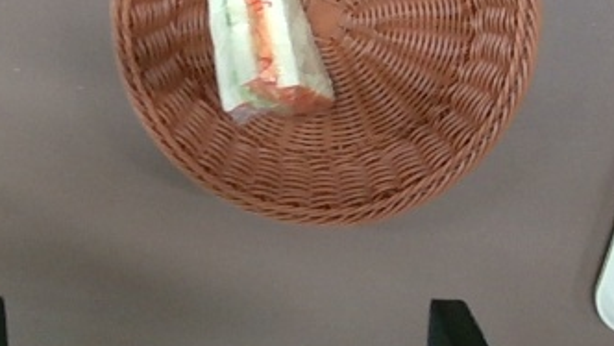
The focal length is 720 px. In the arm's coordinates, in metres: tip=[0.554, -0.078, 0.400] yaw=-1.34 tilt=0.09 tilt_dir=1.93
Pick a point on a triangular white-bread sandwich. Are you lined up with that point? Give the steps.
Triangular white-bread sandwich: at (269, 69)
Where the gripper would land: (292, 87)
Gap right in the picture ≈ -0.014 m
Gap up in the picture ≈ 0.010 m
Picture right, in the arm's axes = (cos(yaw), sin(yaw)) = (cos(-1.34), sin(-1.34)) = (0.229, -0.973)
Picture up, in the arm's axes = (-sin(yaw), cos(yaw)) = (0.973, 0.229)
Move = gap right × picture right + gap up × picture up = -0.014 × (0.229, -0.973) + 0.010 × (0.973, 0.229) = (0.007, 0.016) m
Target = tip + move = (0.554, -0.078) + (0.007, 0.016) = (0.561, -0.062) m
Length of the move = √(0.007² + 0.016²) = 0.017 m
Lined up (within 0.02 m)? 0.017 < 0.02, so yes
